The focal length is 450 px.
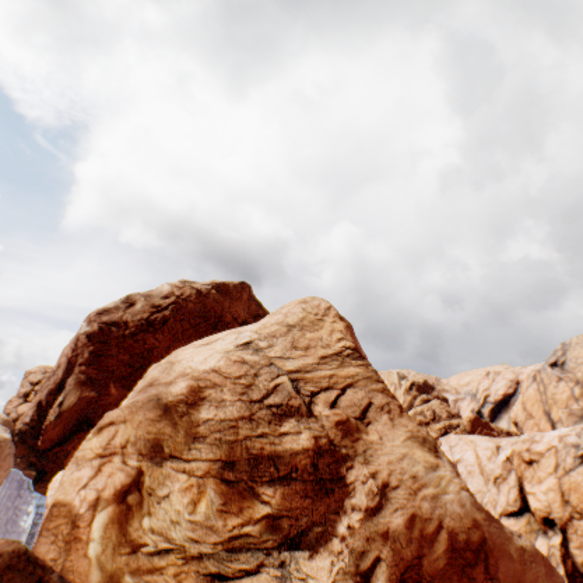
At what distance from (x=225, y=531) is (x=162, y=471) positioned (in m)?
4.65

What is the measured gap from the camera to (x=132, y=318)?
166 feet

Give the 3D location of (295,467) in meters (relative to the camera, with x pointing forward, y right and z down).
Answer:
(26.04, 0.26, 9.43)

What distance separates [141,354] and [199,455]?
25263 millimetres

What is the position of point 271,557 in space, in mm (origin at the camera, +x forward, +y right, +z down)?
(23827, -921, 12702)

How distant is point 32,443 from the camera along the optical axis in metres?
47.3

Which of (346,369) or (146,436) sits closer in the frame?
(146,436)

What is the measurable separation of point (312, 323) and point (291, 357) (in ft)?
15.1

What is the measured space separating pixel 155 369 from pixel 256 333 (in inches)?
314

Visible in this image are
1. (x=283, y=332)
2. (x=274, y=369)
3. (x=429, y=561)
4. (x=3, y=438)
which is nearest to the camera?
(x=429, y=561)

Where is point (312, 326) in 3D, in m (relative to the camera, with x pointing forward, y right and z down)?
(37.52, 1.75, 2.70)

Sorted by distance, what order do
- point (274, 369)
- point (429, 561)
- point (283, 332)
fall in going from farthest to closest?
1. point (283, 332)
2. point (274, 369)
3. point (429, 561)

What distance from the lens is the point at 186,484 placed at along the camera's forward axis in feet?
83.5

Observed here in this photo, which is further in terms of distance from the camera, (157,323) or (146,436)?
(157,323)

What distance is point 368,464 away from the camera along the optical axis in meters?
27.0

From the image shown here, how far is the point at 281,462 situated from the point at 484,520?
10.9 metres

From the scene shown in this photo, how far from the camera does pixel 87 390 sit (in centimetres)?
4604

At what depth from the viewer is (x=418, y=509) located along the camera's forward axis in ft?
81.1

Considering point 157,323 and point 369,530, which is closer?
point 369,530

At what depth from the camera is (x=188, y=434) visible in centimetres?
2739

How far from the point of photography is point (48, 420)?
45.0 meters

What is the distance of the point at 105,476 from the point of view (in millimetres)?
25915

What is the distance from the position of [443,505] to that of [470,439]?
46327 mm
